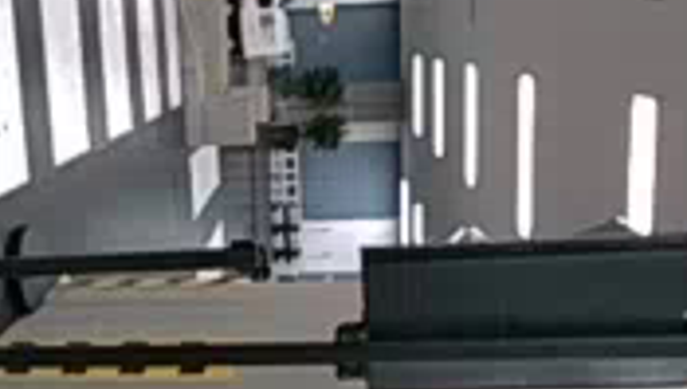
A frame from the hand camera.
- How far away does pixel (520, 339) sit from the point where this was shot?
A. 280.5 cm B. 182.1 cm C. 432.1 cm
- B
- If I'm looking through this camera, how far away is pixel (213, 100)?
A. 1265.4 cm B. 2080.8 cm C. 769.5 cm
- C
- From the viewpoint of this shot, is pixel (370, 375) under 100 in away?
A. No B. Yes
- B
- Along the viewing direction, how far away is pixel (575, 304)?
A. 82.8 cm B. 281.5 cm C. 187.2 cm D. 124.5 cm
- C
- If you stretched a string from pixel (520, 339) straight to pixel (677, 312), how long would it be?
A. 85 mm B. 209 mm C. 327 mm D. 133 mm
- C
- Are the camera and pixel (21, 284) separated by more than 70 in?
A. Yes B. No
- A
